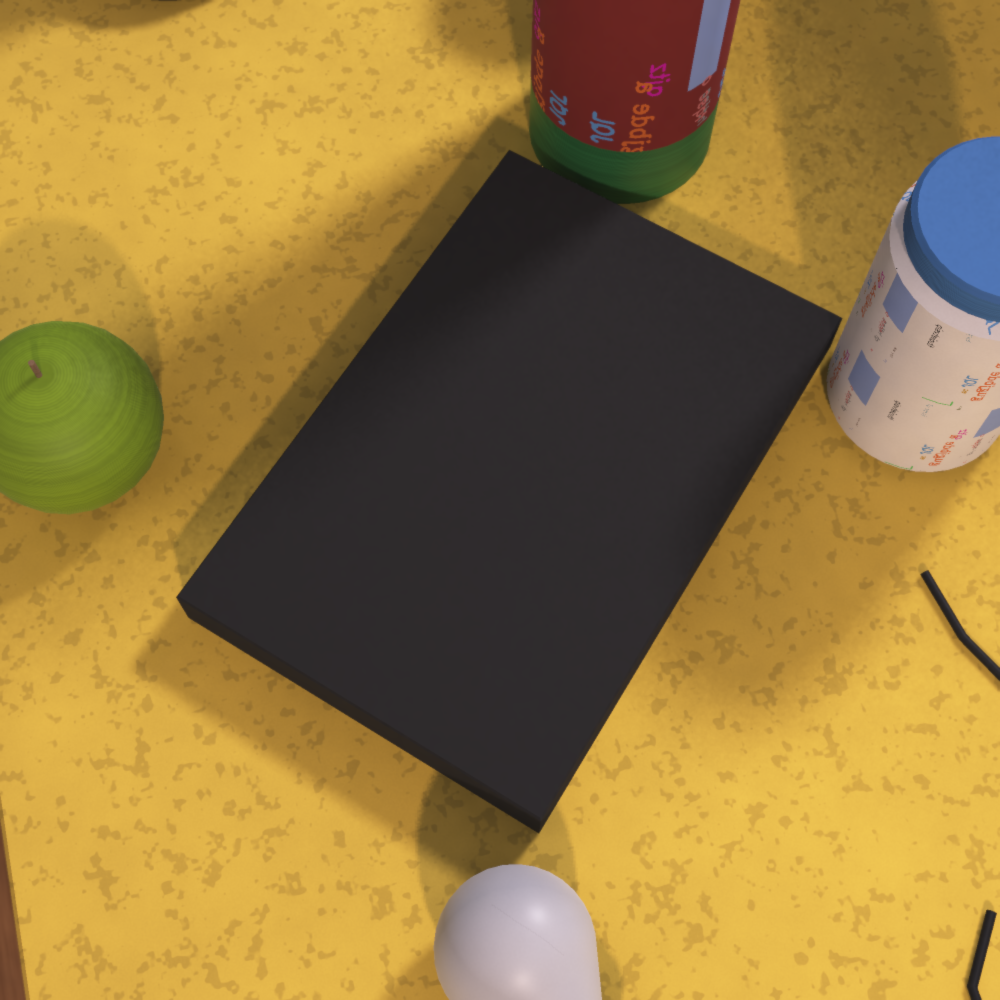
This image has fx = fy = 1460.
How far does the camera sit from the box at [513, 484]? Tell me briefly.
That's 60.1 cm.
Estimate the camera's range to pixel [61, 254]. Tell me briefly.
Roughly 67.7 cm from the viewpoint.
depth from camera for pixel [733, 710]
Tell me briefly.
Approximately 59.1 cm.
